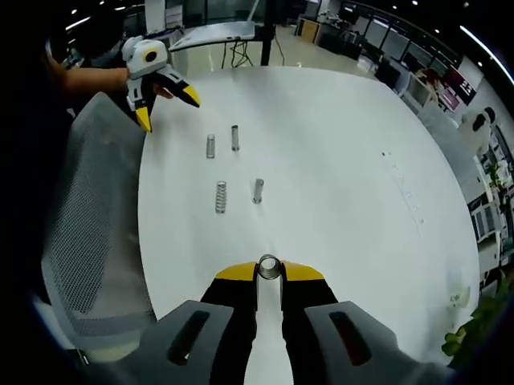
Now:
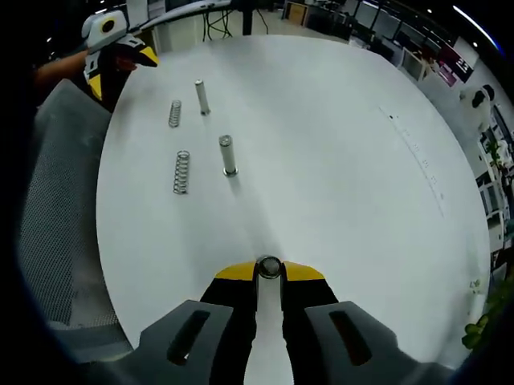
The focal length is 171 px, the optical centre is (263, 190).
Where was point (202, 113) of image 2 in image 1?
[233, 148]
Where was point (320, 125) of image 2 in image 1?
[323, 165]
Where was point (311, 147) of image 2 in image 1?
[314, 183]
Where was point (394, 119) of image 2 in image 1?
[386, 156]
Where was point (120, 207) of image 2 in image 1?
[165, 218]
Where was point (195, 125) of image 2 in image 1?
[227, 158]
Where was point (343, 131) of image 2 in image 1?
[340, 170]
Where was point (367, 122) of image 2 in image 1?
[362, 160]
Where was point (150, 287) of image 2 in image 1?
[191, 280]
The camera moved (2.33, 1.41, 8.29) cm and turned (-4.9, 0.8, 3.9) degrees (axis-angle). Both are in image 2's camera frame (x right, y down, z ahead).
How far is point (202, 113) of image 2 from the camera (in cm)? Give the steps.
In image 1: (233, 148)
Lens distortion: too large to triangulate
Depth by eye ≈ 22.9 cm
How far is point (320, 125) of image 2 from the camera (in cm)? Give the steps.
In image 1: (323, 165)
Lens distortion: too large to triangulate
Depth by eye ≈ 23.9 cm
